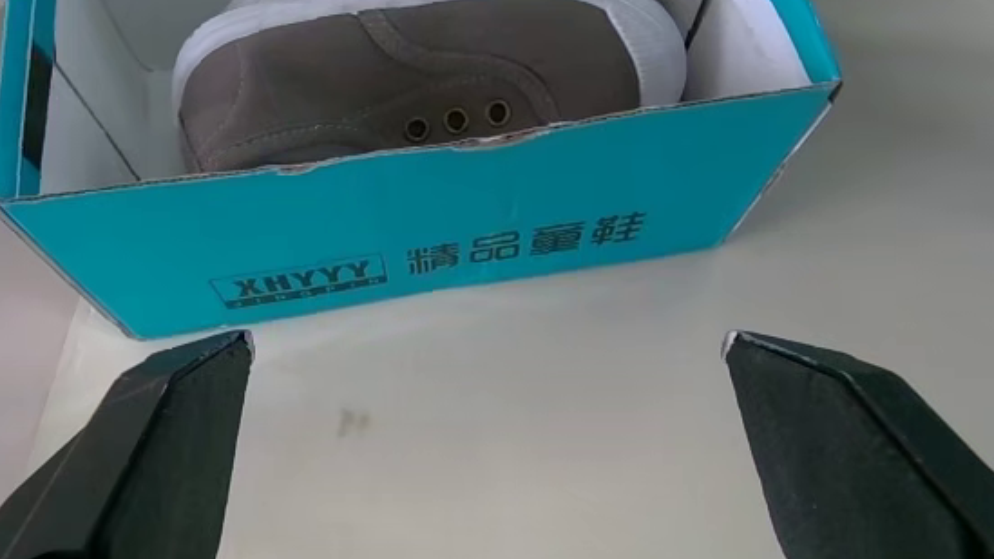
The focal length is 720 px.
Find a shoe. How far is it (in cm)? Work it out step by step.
Location: (495, 49)
Edge pixels: (176, 102), (671, 21)
Size in the image = √((671 − 176)² + (102 − 21)²) = 502 px
True size ≈ 14.7 cm
Distance = focal length × true size ÷ size in the image = 720 × 14.7 ÷ 502 = 21.1 cm
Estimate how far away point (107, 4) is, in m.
0.24
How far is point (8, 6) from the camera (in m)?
0.18
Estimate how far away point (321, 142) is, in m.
0.20
